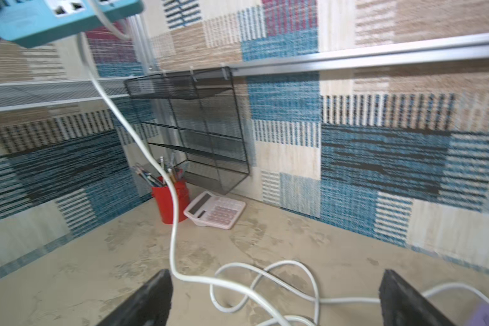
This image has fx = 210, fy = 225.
Along its own axes, the gripper should go toward the blue power strip by 27.6 cm to the left and 12.4 cm up.
Looking down the gripper's axis, the fingertips are behind the blue power strip by 23.4 cm.
